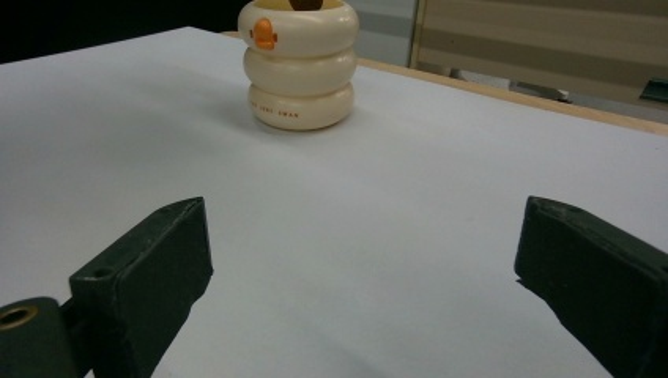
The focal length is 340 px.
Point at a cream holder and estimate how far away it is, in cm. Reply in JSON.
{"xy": [300, 59], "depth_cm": 27.5}
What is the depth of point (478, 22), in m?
1.282
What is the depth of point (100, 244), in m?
0.201
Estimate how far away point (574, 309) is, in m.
0.074
